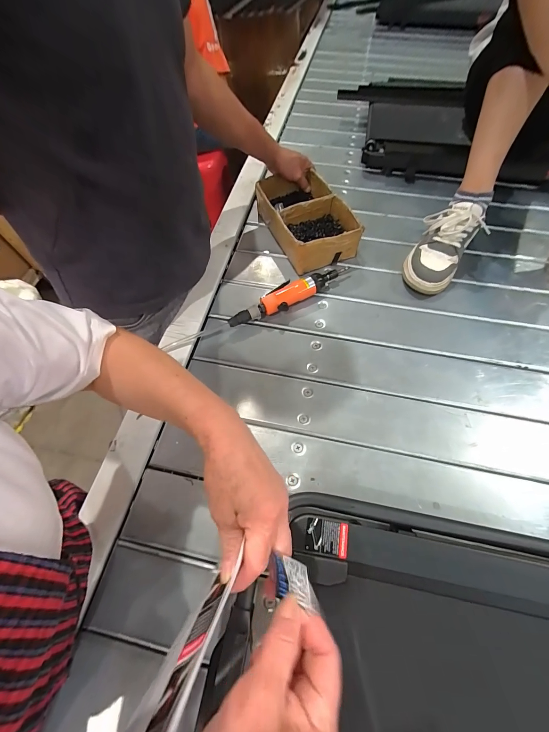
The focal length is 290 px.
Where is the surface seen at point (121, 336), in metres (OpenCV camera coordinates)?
(-0.154, -0.030, 0.299)

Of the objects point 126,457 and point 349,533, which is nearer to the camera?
point 349,533

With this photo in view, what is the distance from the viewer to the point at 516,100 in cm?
47.9

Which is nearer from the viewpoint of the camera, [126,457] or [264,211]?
[126,457]

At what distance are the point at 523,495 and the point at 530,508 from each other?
1.8 cm

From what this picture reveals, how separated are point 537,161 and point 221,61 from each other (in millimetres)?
1124

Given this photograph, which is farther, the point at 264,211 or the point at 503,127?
the point at 264,211

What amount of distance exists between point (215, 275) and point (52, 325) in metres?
0.452

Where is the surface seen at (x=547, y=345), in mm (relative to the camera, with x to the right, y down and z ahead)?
(534, -41, 555)

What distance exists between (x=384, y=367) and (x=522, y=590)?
33.8 cm

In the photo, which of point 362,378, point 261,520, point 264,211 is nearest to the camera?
point 261,520

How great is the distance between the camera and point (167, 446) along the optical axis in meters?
0.486

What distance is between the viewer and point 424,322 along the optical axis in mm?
587

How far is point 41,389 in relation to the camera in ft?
0.800

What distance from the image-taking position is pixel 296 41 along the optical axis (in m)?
1.222

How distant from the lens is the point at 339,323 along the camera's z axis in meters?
0.591

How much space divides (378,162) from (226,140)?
45.2 cm

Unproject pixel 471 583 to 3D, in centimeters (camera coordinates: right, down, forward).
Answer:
(22.5, 24.7, 33.6)

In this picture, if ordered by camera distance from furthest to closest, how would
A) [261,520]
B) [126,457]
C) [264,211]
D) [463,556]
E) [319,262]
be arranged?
[264,211]
[319,262]
[126,457]
[463,556]
[261,520]

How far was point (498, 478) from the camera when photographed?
0.453 metres

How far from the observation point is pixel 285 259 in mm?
699

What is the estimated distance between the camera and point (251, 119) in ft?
1.969
